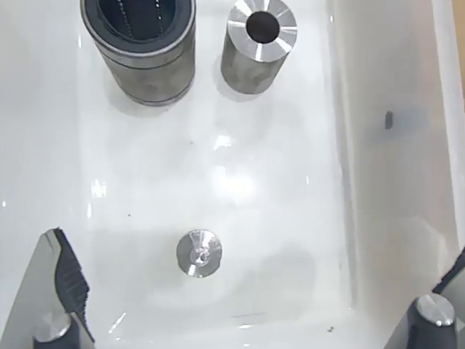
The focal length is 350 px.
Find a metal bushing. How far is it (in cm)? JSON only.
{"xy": [137, 1], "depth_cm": 17.0}
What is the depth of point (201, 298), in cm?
22.0
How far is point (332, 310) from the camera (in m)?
0.235
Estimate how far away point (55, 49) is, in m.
0.203
